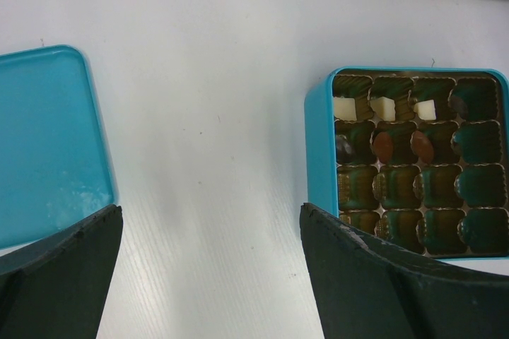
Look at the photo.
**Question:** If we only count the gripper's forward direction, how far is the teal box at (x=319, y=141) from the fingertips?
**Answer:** Estimated 5.0 inches.

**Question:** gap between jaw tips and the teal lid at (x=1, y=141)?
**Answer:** Roughly 10.5 inches.

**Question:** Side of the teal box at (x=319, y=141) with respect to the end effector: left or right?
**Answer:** Right for the teal box at (x=319, y=141).

